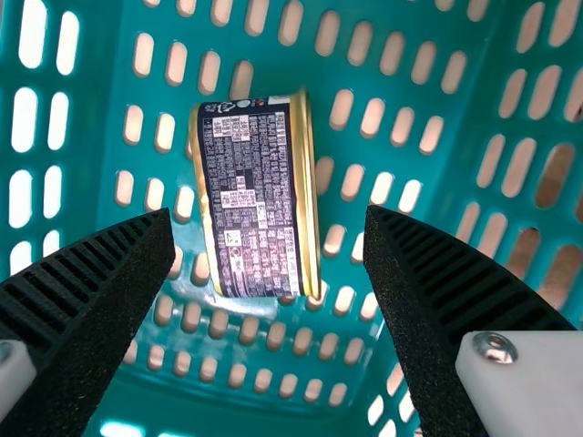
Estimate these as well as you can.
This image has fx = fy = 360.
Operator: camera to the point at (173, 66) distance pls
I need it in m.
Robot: 0.189 meters
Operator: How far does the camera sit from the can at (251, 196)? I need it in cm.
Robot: 15.2 centimeters
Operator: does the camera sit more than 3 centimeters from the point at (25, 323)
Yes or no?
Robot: yes
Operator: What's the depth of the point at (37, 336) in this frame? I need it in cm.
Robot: 7.3 centimeters
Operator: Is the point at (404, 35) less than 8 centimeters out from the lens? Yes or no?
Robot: no
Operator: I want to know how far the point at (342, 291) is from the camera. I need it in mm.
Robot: 226 millimeters
